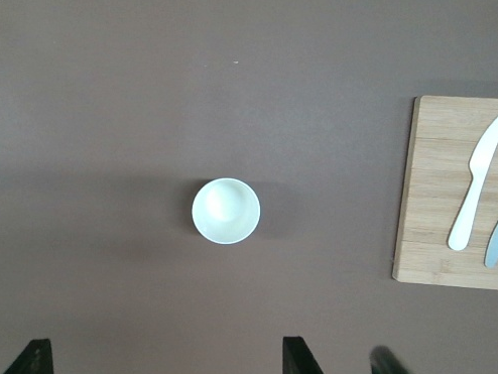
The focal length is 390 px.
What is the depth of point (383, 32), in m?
0.48
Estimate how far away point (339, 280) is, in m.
0.52
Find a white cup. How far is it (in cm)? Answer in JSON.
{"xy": [225, 205], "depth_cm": 51.7}
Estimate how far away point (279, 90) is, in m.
0.50
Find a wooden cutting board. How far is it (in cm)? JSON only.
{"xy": [449, 124], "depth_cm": 47.2}
